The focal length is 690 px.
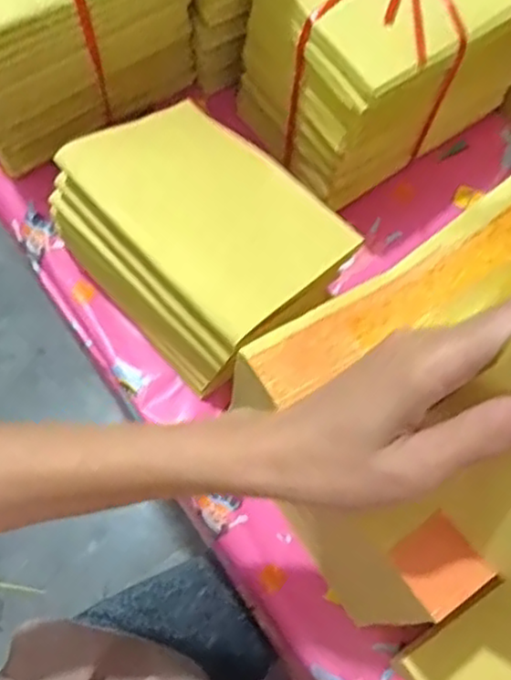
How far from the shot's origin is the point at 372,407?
264mm

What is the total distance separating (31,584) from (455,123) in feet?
3.174

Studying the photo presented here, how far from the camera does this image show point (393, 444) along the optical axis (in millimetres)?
265

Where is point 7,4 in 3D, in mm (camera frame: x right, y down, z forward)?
(-157, -207, 464)

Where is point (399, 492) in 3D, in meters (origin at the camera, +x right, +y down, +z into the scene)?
(0.055, 0.060, 0.264)

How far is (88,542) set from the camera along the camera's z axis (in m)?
1.145

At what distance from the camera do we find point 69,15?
1.489 ft

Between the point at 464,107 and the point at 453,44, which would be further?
the point at 464,107

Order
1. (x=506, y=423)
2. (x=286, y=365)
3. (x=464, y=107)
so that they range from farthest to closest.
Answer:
(x=464, y=107)
(x=286, y=365)
(x=506, y=423)

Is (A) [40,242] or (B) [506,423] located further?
(A) [40,242]

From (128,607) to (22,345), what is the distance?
2.642 feet

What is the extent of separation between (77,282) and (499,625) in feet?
1.231

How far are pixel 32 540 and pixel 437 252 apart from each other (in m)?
0.980

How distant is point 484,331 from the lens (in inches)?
9.87

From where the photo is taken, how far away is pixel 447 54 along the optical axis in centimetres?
45.0

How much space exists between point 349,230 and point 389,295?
0.247 ft

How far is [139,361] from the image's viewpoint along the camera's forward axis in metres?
0.504

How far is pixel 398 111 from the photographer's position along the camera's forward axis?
47.4 centimetres

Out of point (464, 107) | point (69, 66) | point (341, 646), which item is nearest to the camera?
point (341, 646)

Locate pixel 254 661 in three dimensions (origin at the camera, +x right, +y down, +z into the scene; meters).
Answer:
(-0.001, 0.303, 0.615)

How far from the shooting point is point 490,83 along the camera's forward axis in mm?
536

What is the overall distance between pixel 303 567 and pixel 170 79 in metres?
0.380

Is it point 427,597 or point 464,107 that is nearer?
point 427,597
